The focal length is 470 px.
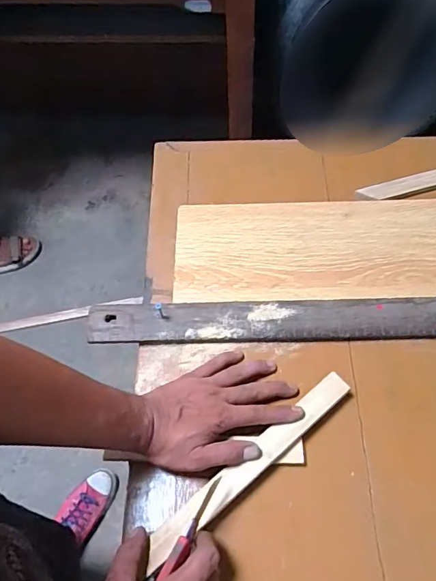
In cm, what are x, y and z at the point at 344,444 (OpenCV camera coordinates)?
(13.4, 16.4, 48.4)

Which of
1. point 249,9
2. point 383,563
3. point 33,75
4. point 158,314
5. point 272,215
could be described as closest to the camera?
point 383,563

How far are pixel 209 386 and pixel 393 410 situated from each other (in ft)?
0.667

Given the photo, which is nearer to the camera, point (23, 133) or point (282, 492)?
point (282, 492)

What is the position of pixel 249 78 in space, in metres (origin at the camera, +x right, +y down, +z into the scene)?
(0.085, -0.567, 1.291)

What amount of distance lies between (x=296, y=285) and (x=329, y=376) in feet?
0.411

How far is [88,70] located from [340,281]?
147.2 centimetres

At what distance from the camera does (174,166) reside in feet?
2.339

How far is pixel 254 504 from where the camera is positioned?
0.461m

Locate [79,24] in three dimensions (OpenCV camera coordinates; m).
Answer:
(-0.359, -0.690, 1.272)

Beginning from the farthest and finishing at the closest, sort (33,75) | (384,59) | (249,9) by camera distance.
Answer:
(33,75) > (384,59) > (249,9)

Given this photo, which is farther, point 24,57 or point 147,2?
point 24,57

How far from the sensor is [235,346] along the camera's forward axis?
0.551 metres

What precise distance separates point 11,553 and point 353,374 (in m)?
0.375

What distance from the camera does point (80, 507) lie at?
1.159 metres

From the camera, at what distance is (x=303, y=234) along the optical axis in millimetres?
619

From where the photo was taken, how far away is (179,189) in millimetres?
686

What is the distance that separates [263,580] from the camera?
1.389 feet

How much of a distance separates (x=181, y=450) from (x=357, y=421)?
0.194m

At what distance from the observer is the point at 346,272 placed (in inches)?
23.01

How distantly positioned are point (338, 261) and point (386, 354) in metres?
0.133

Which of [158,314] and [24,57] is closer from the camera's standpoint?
[158,314]

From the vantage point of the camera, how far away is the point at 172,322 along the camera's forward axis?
55.7cm
